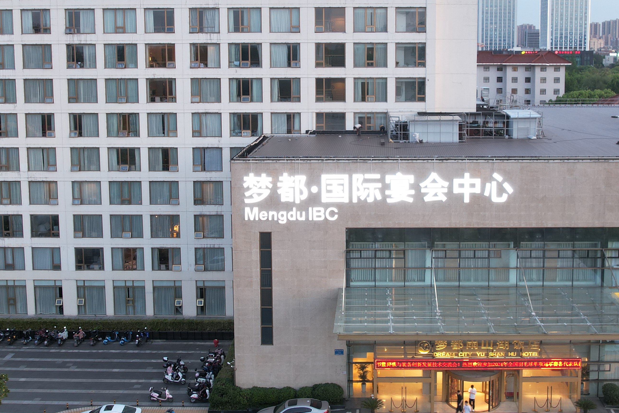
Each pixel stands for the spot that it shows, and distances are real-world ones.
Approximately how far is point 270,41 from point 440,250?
2143 cm

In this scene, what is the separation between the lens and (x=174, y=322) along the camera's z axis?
51.0 metres

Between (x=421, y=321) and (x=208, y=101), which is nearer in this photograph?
(x=421, y=321)

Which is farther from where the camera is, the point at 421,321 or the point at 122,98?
the point at 122,98

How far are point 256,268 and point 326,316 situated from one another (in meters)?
4.35

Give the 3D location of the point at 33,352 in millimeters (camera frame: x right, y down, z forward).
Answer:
(-17909, 9362, 48998)

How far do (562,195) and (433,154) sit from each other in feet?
23.4

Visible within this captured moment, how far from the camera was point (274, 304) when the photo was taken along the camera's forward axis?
36957 millimetres

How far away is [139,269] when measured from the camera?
53.0 m

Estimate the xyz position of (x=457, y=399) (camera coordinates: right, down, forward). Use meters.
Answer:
(7.48, 9.63, 36.29)

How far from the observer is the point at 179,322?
167 feet

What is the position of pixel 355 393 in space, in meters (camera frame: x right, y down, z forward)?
(2.41, 9.50, 37.38)

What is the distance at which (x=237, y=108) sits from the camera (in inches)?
1993

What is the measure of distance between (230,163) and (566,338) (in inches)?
775

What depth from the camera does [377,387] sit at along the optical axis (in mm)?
36844

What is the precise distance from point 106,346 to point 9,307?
9.90m

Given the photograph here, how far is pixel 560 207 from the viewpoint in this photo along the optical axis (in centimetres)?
3459

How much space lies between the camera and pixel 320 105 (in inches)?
1993

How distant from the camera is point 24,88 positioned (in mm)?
51567

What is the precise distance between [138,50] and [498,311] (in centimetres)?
3125

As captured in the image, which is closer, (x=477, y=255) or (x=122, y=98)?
(x=477, y=255)
